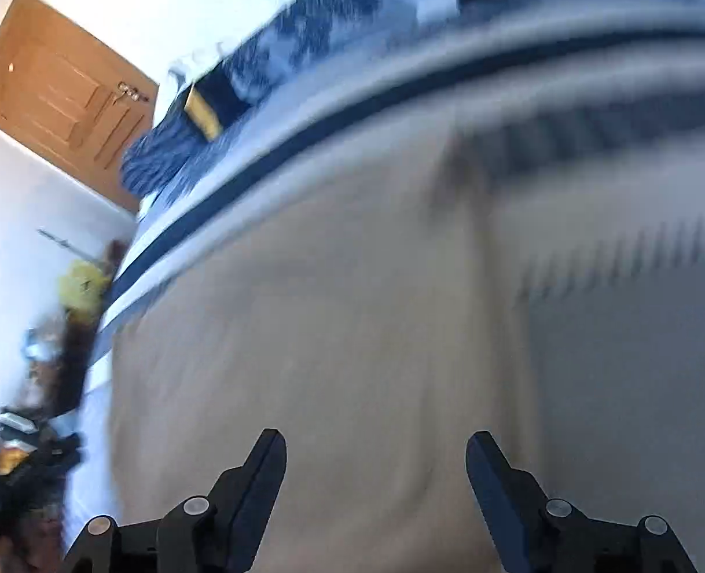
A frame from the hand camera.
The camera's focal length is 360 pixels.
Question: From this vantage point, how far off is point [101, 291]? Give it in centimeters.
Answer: 142.1 cm.

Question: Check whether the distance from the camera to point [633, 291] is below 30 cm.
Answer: Yes.

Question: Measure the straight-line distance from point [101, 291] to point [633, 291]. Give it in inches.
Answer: 73.6 in.

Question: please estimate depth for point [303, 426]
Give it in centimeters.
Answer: 19.5 cm.

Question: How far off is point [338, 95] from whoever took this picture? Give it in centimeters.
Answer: 47.2 cm.

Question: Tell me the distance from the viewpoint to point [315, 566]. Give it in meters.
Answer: 0.143 m.

